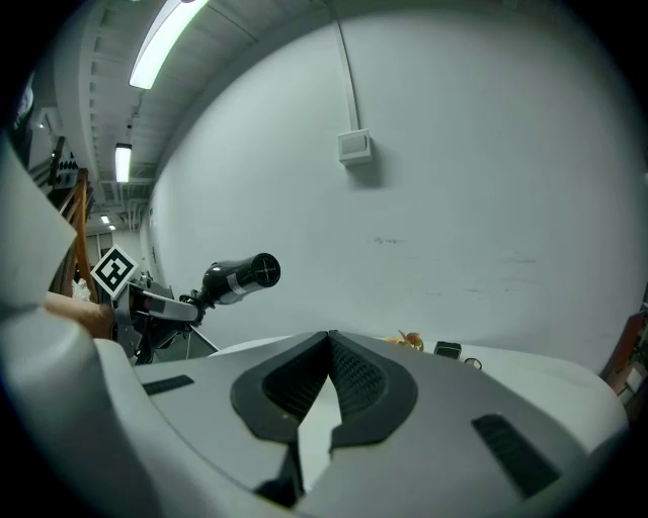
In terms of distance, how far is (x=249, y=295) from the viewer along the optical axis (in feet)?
2.261

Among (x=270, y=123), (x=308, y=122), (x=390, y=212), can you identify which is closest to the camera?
(x=390, y=212)

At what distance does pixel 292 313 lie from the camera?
58.4 centimetres

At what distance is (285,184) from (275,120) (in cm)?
29.1

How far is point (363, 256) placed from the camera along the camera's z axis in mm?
429

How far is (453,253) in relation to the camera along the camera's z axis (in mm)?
327

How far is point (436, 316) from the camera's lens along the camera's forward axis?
1.197ft

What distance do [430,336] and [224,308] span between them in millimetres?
1072

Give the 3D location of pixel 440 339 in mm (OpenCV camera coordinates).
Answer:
(340, 244, 363)

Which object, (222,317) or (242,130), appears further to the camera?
(222,317)

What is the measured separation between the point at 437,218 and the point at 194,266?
1451mm

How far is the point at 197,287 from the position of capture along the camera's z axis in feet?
3.305

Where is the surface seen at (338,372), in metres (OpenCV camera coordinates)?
(0.008, 0.075, 0.086)

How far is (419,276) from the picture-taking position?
0.373 m

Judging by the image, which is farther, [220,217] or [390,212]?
[220,217]

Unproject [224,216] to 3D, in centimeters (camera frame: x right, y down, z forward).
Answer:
(-52.2, -21.3, 68.0)

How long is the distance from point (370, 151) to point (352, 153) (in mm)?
44

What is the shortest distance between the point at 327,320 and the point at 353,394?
1.544ft

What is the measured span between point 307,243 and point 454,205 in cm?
43.6

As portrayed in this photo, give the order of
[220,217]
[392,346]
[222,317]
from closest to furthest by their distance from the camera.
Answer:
[392,346]
[220,217]
[222,317]

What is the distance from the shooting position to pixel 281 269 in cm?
56.5

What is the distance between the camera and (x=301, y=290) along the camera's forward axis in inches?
21.42
